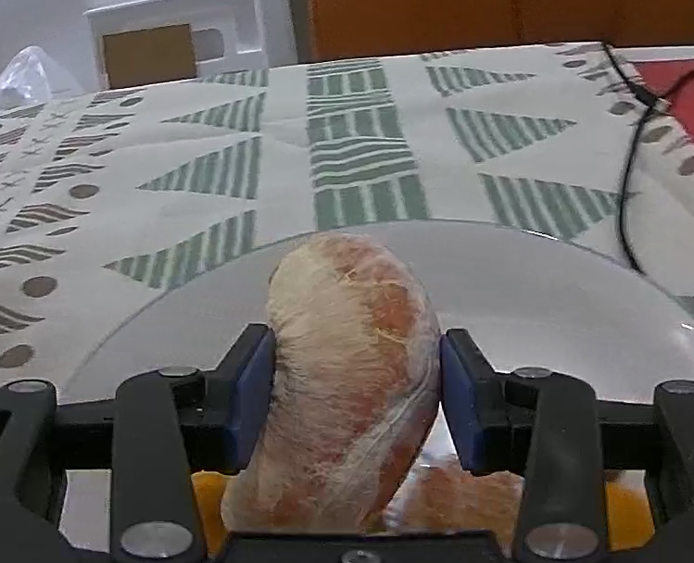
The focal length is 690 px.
[request] Camera distance of the white plate at (602, 295)? Spell it out.
[reply] nine inches
[request] Find the distance between the point at (688, 475) and the camera. Spell it out.
[reply] three inches
[request] Which is farther away in this picture, the point at (540, 317) or the point at (192, 50)?
[reply] the point at (192, 50)
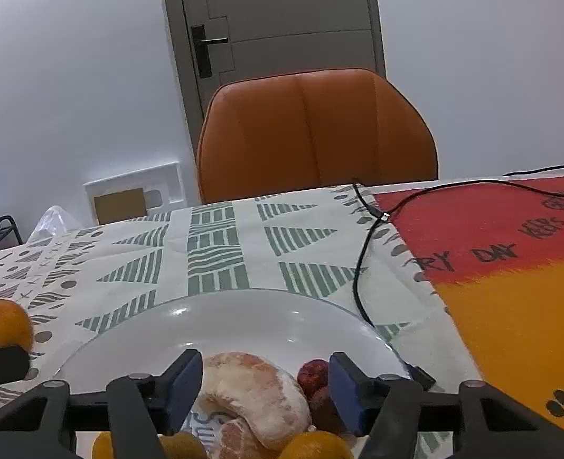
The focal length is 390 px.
[request] Camera distance of the plate at (253, 309)? Spell it out.
[reply] ten inches
[request] Find the distance between the orange chair at (316, 137) and the camera. Spell it out.
[reply] thirty-one inches
[request] Which is farther away in this picture, the point at (91, 158) or the point at (393, 417)?
[reply] the point at (91, 158)
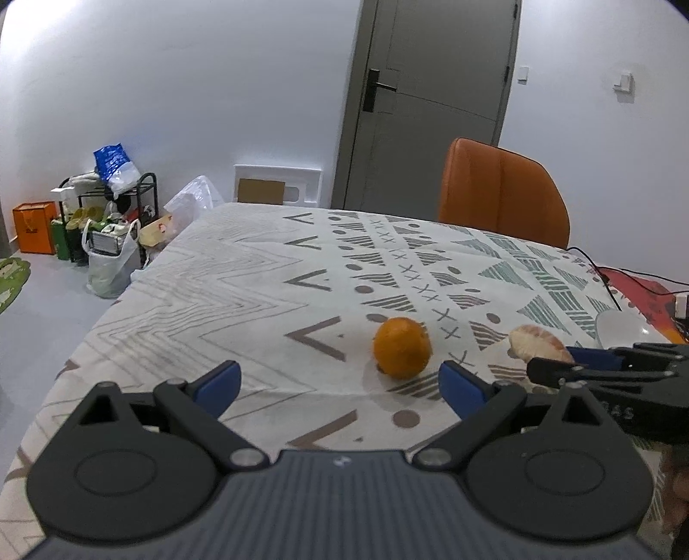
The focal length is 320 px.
[request] Camera distance of the grey door at (431, 99)? Spell it out.
[reply] fifty-six inches
[request] Find the distance between the point at (457, 179) and the camera. Spell it out.
[reply] twenty-seven inches
[request] Which is farther away in this picture, the point at (255, 256) or the shelf at (108, 215)?
[reply] the shelf at (108, 215)
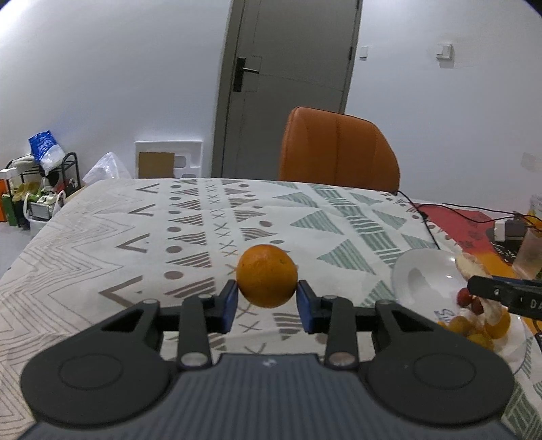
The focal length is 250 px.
[request] Camera distance of the orange chair at (338, 150)? Spell it out.
[reply] thirty-one inches
[request] Find the distance between the tablecloth at (190, 223) and the camera. Spell it out.
[reply] thirteen inches
[request] Which is farther away in this picture, the point at (398, 259) or the grey door at (291, 84)?
[reply] the grey door at (291, 84)
